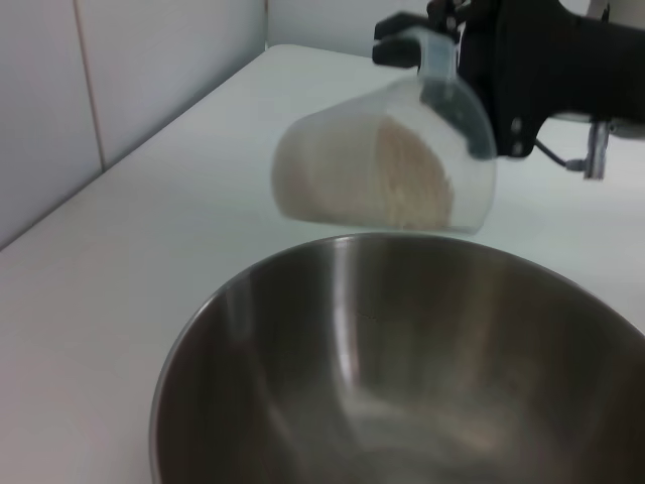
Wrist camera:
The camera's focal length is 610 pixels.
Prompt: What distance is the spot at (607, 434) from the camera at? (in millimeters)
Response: That's 293 mm.

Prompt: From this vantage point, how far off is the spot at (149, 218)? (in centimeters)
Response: About 48.1 cm from the camera.

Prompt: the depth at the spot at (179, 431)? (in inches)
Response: Around 9.8 in.

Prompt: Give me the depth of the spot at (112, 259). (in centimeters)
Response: That's 44.0 cm.

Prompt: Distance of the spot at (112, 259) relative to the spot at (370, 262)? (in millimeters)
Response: It's about 206 mm.

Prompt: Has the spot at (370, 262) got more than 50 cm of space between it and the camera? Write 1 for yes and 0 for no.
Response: 0

